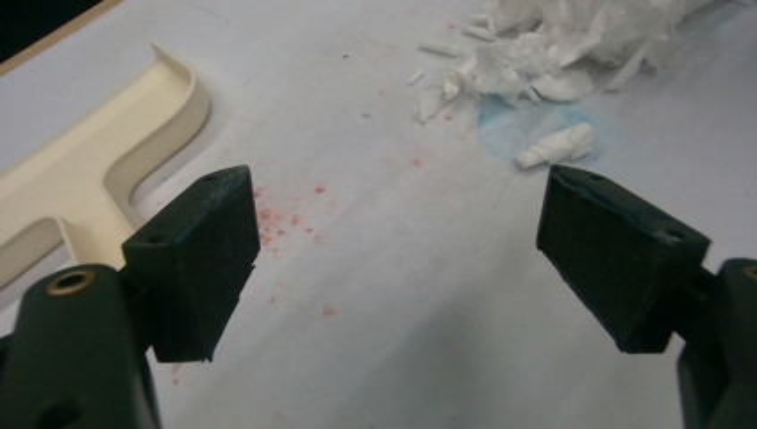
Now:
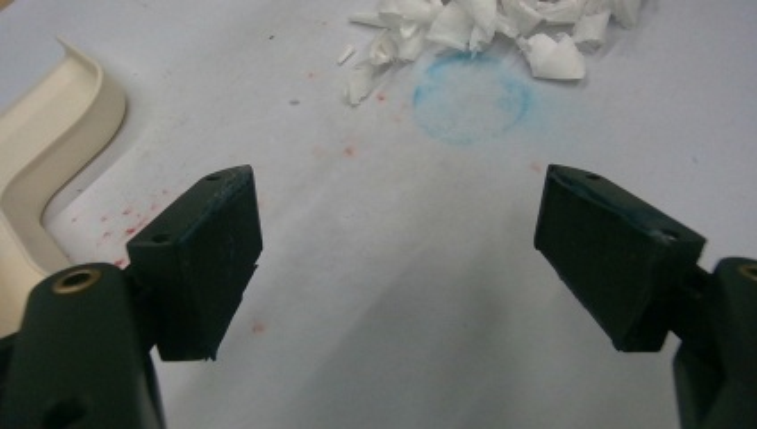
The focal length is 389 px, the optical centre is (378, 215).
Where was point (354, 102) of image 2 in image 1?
[423, 120]
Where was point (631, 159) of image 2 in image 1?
[684, 189]
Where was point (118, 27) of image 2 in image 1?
[203, 38]
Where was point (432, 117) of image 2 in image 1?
[496, 138]
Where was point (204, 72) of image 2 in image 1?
[282, 83]
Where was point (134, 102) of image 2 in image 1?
[216, 105]
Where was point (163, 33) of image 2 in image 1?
[244, 46]
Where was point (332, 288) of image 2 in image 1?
[399, 282]
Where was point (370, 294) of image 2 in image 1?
[435, 289]
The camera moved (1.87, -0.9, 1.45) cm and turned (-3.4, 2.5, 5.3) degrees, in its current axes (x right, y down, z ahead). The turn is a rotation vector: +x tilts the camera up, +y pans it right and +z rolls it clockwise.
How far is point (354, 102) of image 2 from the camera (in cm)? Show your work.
In image 1: (423, 120)
Lens distortion: small
With the camera's turn undone = (423, 120) rotated by (3.4, -2.5, -5.3) degrees = (396, 93)
Parallax in x = 396 − 354 = 42 px
Pixels from centre = 396 − 378 = 18 px
Depth = (focal length × move right − pixels from centre × move ahead) / parallax = (389 × 1.87 − 18 × 1.45) / 42 = (727.43 − 26.1) / 42 = 701.33 / 42 = 16.7 cm
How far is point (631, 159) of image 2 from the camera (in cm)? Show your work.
In image 1: (684, 189)
Lens distortion: small
With the camera's turn undone = (684, 189) rotated by (3.4, -2.5, -5.3) degrees = (655, 140)
Parallax in x = 655 − 631 = 24 px
Pixels from centre = 655 − 378 = 277 px
Depth = (focal length × move right − pixels from centre × move ahead) / parallax = (389 × 1.87 − 277 × 1.45) / 24 = (727.43 − 401.65) / 24 = 325.78 / 24 = 13.6 cm
